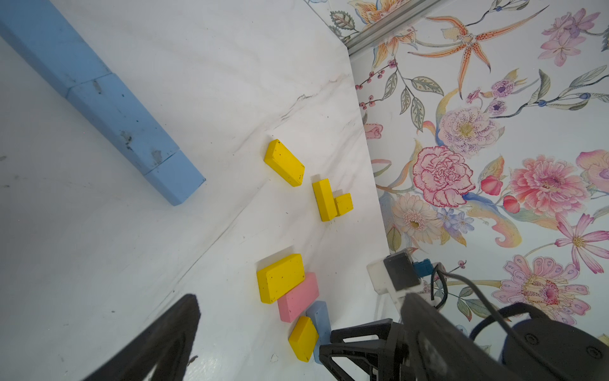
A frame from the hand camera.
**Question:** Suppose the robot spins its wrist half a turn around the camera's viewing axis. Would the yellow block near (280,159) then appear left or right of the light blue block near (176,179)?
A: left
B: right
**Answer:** A: left

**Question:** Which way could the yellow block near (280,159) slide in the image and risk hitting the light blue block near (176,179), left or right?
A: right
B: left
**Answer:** B: left

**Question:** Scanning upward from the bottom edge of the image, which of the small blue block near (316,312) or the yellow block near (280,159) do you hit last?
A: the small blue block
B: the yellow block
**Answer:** B: the yellow block

